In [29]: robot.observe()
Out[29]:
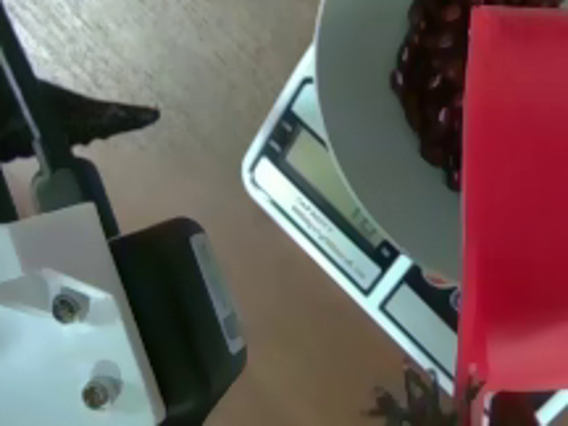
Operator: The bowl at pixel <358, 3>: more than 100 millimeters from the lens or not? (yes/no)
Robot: Yes.
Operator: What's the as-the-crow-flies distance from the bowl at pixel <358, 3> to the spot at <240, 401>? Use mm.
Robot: It comes to 214 millimeters.
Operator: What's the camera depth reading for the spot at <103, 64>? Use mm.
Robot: 399 millimeters or so.
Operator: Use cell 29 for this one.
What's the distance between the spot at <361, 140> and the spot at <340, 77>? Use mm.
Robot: Somewhere around 19 millimeters.
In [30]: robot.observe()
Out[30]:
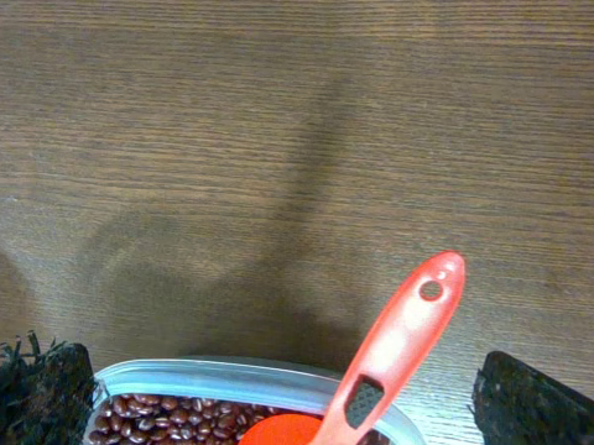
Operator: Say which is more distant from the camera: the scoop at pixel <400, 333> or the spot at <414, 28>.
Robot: The spot at <414, 28> is deeper.
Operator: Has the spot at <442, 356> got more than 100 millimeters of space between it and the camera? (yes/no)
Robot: Yes.
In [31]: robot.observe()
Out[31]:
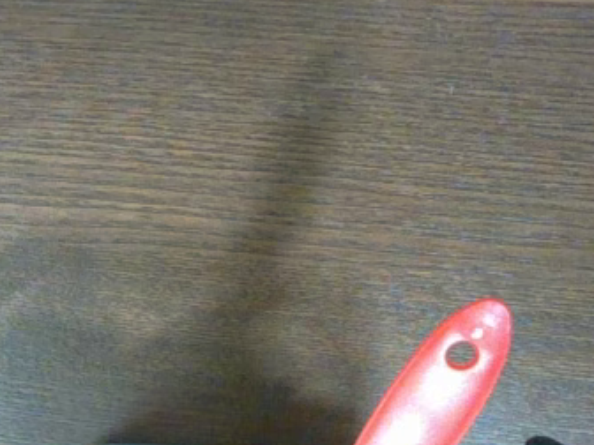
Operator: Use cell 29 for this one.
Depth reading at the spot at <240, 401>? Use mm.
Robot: I'd say 398 millimeters.
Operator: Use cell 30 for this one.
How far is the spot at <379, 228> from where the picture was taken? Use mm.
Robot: Maybe 223 millimeters.
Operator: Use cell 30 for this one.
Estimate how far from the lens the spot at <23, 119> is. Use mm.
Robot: I'd estimate 235 millimeters.
